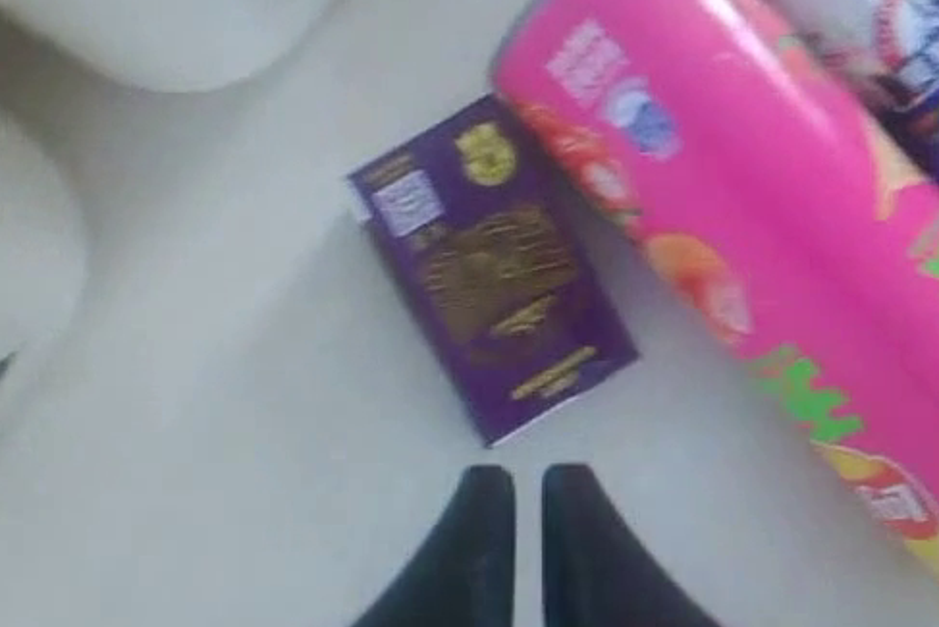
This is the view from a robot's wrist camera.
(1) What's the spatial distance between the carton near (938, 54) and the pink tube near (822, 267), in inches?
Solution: A straight line from the carton to the pink tube would be 2.7 in long.
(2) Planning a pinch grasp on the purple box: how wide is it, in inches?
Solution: A gripper closing on the purple box needs an opening of about 1.9 in.
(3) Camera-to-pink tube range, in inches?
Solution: The z-distance from the camera to the pink tube is 9.2 in.
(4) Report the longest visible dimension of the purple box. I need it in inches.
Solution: Based on the photo, the length of the purple box is estimated at 3.3 in.
